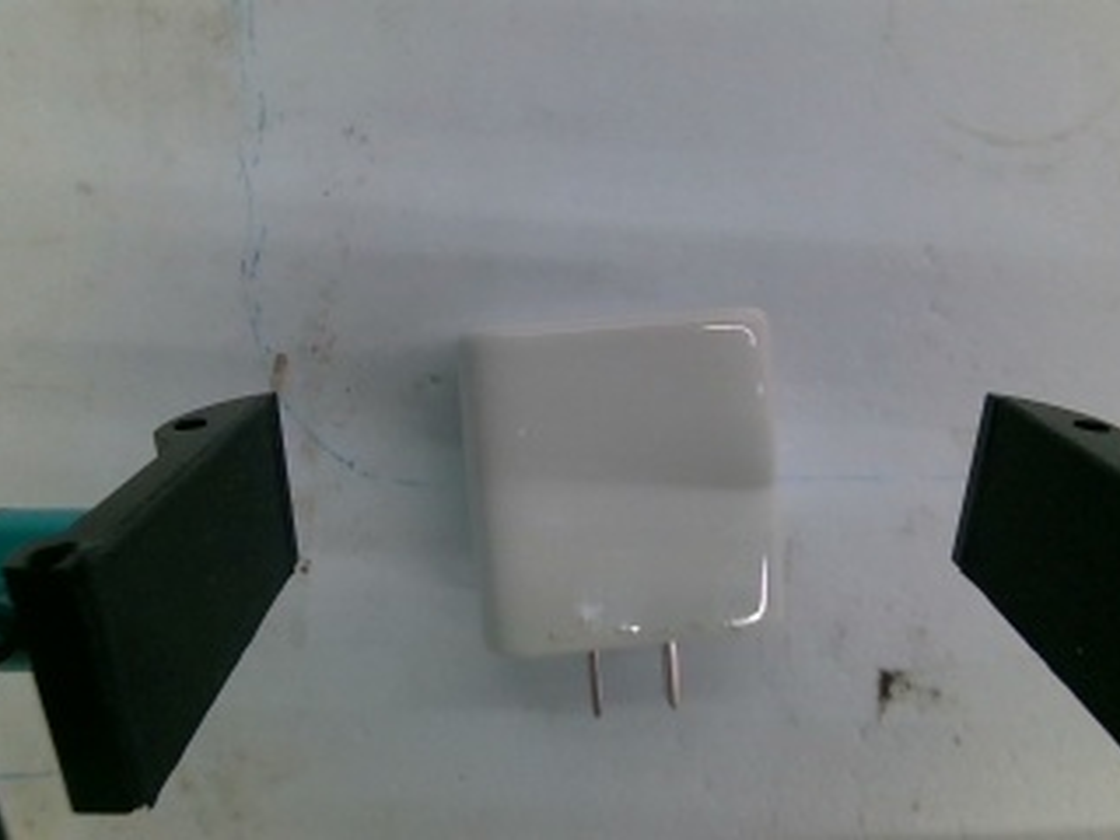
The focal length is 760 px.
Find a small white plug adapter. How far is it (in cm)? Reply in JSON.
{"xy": [621, 481], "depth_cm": 10.9}
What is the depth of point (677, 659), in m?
0.141
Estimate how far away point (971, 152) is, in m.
0.138
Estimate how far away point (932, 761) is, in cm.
14.6
